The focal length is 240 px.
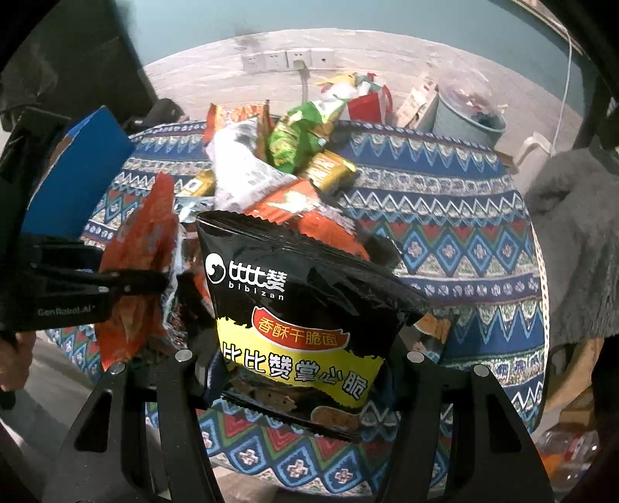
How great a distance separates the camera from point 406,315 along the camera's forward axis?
0.226 ft

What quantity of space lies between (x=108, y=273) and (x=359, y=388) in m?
0.159

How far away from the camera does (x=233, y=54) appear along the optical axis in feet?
2.073

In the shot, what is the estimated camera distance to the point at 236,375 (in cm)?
8.4

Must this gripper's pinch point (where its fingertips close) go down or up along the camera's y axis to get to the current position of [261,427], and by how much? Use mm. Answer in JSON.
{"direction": "down", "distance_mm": 97}

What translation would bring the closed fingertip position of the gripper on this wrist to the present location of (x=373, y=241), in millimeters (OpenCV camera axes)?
(60, -44, 63)

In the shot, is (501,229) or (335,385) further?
(501,229)

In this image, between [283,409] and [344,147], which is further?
[344,147]

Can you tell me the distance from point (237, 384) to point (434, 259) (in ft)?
0.661

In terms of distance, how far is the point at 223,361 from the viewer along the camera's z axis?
0.264 feet

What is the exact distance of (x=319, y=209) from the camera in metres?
0.167

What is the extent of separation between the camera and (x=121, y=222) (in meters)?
0.264

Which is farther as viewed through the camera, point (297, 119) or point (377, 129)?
point (377, 129)

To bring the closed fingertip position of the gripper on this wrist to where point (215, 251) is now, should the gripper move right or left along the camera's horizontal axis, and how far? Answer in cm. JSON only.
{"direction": "left", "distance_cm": 2.8}

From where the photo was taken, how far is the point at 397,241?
22.2 cm

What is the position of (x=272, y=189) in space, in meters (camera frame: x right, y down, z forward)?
(-0.020, -0.043, 0.167)

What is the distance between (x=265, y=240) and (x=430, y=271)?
0.607 feet

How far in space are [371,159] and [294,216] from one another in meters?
0.154

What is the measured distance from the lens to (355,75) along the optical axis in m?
0.593

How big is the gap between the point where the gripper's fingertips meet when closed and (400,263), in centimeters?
12.7

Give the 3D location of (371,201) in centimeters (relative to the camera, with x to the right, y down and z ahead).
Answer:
(7.8, -5.3, 24.6)

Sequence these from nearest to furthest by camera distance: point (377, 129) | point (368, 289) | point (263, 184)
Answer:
point (368, 289)
point (263, 184)
point (377, 129)

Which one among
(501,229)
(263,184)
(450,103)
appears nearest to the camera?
(263,184)

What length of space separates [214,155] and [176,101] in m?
1.024

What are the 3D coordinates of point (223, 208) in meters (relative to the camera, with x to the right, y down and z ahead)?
(-0.056, -0.031, 0.168)

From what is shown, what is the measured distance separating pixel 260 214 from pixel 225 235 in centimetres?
10.0

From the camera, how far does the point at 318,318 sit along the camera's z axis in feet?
0.236
